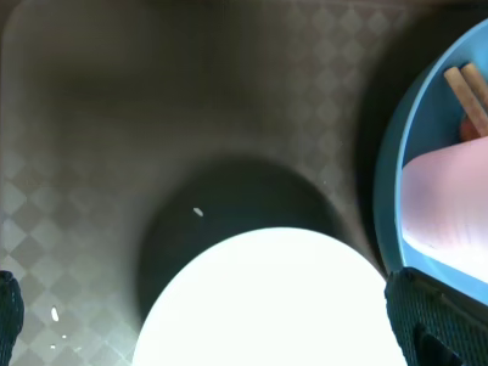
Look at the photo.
Seen from the wrist camera, the brown tray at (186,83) is offset from the fingertips by 0.7 cm left.
The forward distance from the fingertips along the gripper's axis to the brown tray is 13.3 cm.
